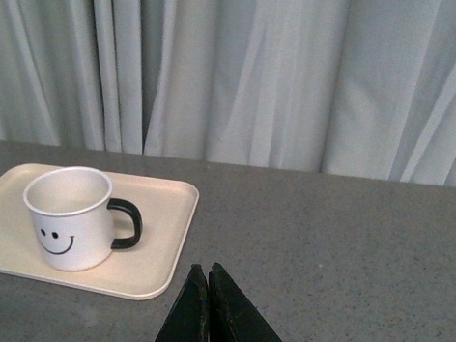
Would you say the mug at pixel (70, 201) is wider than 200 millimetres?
no
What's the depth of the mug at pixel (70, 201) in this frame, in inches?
approx. 18.1 inches
